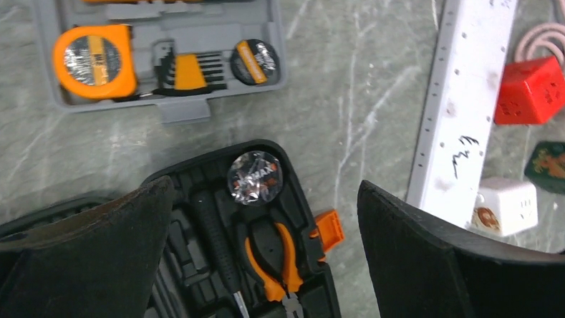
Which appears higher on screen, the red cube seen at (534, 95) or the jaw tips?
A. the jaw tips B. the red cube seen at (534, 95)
B

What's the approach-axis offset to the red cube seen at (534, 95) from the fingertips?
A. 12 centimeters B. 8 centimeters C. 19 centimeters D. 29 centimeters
C

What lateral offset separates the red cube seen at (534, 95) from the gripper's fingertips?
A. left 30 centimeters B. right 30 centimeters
B

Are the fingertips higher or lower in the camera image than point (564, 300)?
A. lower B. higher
B

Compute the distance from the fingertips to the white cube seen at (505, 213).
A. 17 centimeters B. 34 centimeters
B

